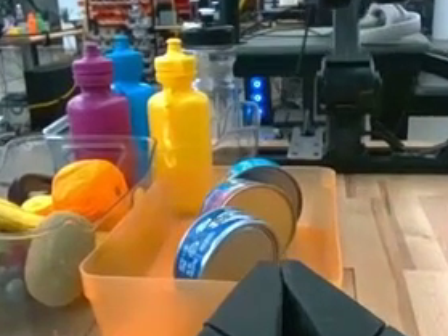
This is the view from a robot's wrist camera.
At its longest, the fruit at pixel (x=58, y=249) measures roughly 6.9 centimeters.
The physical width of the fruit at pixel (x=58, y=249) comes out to 3.6 centimeters.
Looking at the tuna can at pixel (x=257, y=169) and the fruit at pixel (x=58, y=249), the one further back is the tuna can.
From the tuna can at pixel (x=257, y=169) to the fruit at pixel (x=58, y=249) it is 20.8 centimeters.
